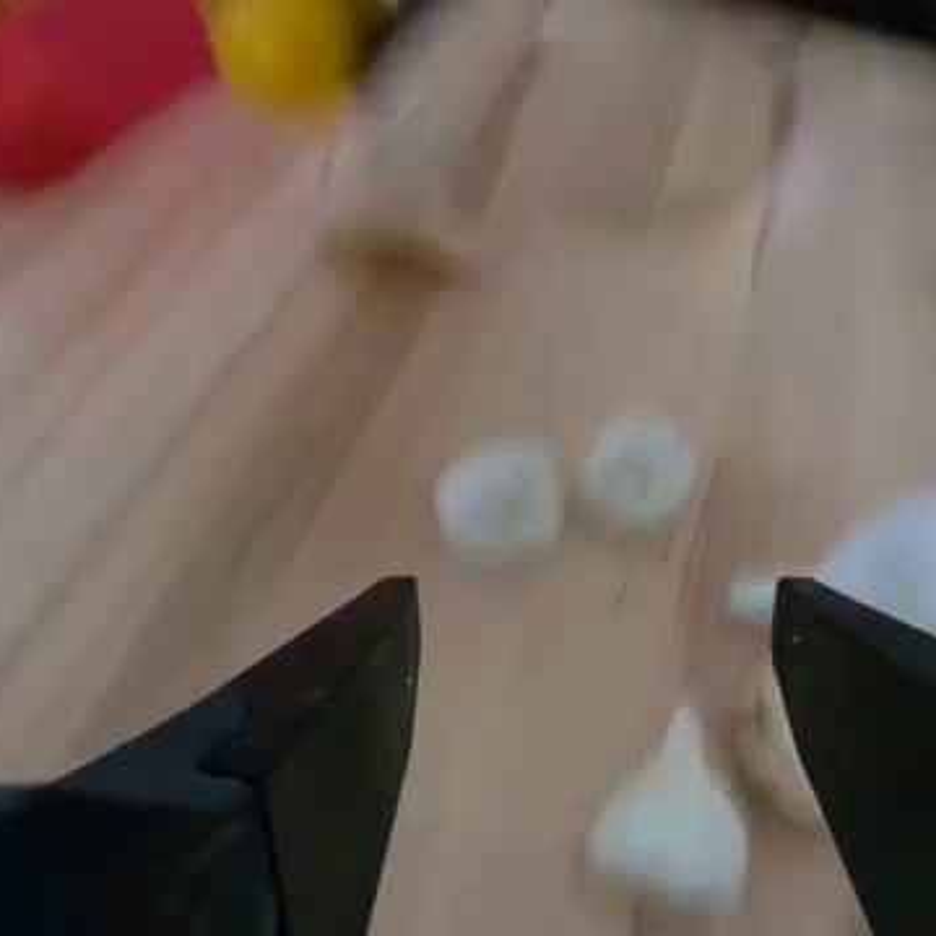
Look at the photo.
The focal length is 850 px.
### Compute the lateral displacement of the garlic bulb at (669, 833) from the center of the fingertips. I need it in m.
0.020 right

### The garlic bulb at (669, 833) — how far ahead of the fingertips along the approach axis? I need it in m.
0.048

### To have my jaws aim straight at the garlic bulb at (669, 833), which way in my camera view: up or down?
down

